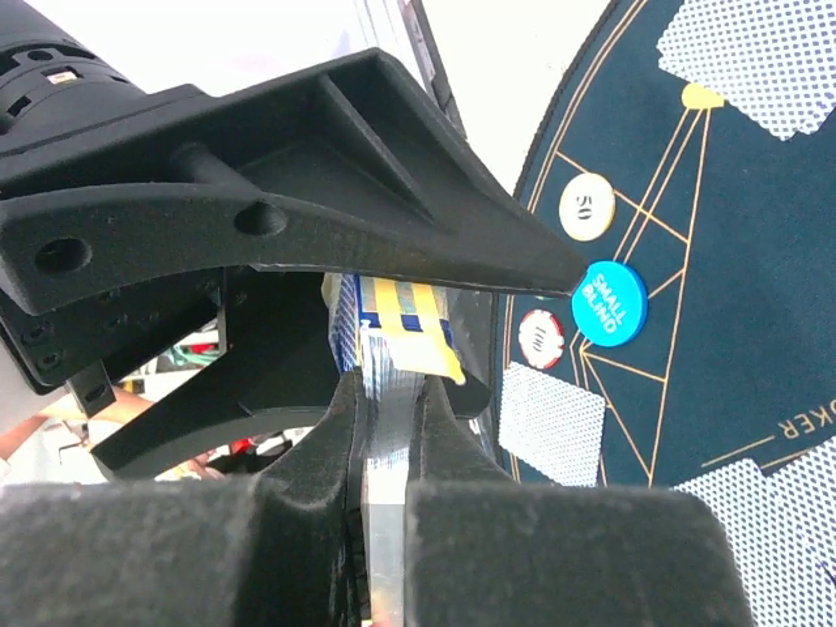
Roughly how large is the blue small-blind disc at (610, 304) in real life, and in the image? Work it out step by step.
True size ≈ 5.0 cm
Edges: (610, 261), (610, 346)
Size in the image = 346 - 261 = 85 px
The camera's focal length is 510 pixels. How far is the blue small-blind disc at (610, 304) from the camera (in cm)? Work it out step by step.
Distance = focal length * true size / size in the image = 510 * 5.0 / 85 = 30.0 cm
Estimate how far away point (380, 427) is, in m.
0.115
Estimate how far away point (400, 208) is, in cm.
11.9
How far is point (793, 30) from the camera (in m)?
0.214
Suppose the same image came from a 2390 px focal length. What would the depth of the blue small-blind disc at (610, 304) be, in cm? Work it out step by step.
Distance = focal length * true size / size in the image = 2390 * 5.0 / 85 = 140.6 cm
